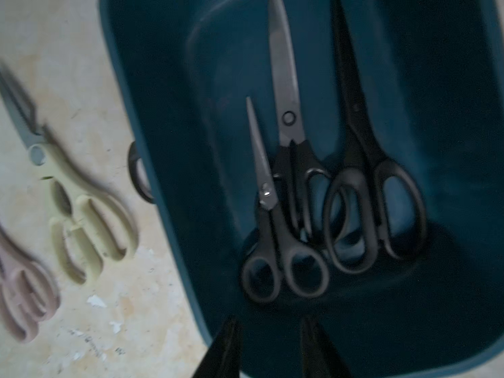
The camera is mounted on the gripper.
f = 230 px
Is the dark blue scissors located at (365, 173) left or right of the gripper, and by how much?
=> 0.07 meters to the right or so.
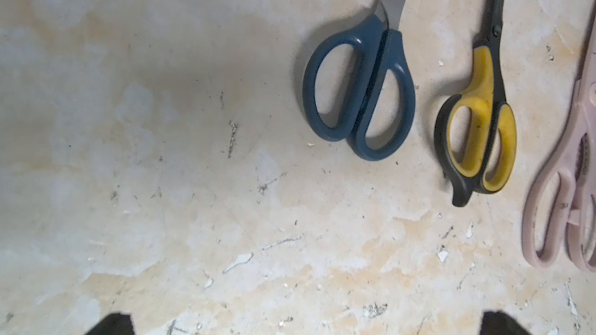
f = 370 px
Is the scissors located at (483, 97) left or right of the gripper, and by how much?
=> 0.10 meters to the right or so.
